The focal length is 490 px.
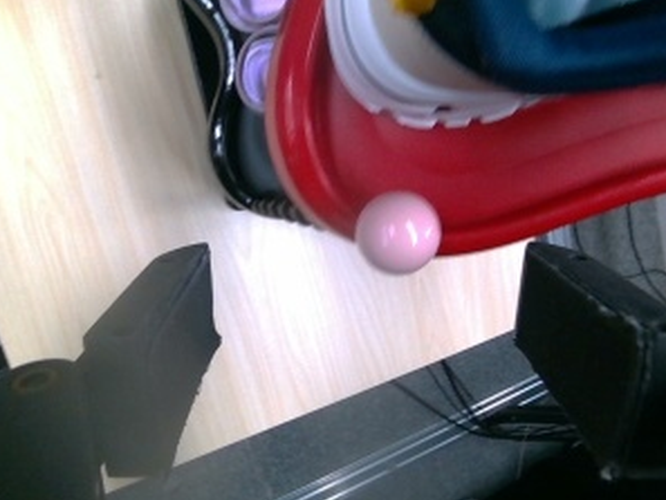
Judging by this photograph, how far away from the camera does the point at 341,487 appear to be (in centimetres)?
138.9

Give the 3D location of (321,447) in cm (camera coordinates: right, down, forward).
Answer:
(-3.2, 54.7, 135.4)

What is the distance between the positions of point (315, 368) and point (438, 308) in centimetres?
16.8

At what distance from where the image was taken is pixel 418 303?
0.588m

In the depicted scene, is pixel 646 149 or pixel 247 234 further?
pixel 247 234

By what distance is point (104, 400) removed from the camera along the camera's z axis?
0.068 m

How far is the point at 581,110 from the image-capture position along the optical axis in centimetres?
18.8

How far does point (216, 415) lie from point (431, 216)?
426mm

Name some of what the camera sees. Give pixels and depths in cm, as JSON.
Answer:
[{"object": "pink ball", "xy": [398, 234], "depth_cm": 17.0}, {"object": "red tray", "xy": [566, 164], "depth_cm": 19.3}, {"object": "pale wooden worktop", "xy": [72, 146], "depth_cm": 43.9}]

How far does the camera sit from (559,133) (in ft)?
0.632

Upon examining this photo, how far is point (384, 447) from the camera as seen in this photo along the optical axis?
55.76 inches

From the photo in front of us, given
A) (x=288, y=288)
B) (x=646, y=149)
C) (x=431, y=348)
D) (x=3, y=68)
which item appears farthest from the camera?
(x=431, y=348)

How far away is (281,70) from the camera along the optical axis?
0.602 feet

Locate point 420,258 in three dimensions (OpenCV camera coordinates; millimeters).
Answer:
(31, 3, 173)

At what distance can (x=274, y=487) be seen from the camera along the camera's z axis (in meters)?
1.325

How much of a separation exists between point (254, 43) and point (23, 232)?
27.2 cm

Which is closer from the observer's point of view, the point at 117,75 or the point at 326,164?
the point at 326,164

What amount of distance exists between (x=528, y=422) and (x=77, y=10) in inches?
60.30
